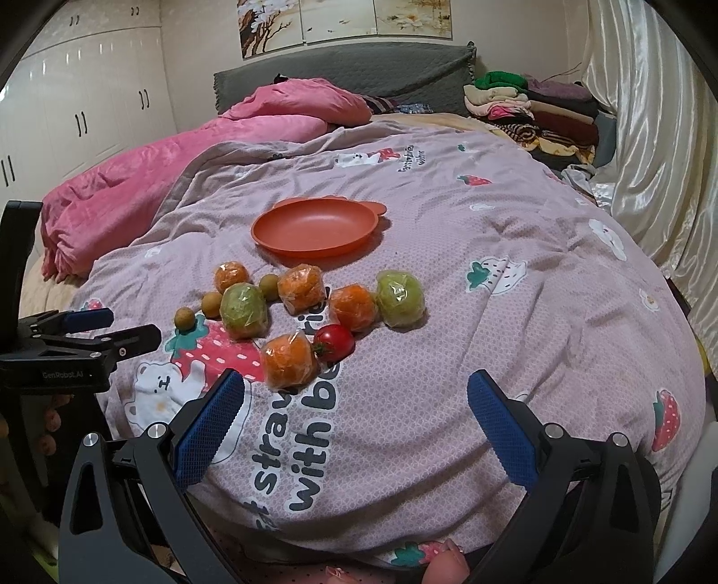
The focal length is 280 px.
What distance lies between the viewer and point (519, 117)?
1155 mm

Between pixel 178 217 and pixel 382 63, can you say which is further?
pixel 382 63

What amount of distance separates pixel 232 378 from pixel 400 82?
86.22 inches

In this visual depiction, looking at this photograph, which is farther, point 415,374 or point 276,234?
point 276,234

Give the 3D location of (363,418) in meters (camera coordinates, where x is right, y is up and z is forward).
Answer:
(0.005, -0.081, 0.170)

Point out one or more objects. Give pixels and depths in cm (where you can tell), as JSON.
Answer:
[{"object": "quilt", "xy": [494, 315], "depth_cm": 20.7}, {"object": "plate", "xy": [314, 243]}, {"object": "tomato", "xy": [334, 342], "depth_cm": 20.0}]

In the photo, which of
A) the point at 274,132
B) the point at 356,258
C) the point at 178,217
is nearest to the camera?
the point at 356,258

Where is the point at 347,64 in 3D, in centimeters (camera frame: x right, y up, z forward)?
(-6.8, 173.1, 152.1)

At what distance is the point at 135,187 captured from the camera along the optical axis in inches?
15.63

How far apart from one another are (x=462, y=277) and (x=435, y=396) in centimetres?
12.1

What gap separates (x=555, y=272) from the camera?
245 mm

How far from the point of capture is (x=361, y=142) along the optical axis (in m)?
0.710

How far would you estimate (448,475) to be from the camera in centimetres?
13.8

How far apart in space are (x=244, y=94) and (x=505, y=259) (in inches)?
95.56

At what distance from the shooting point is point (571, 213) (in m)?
0.320

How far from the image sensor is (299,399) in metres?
0.177

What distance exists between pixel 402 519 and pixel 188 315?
25.4 cm

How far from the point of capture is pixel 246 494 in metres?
0.146
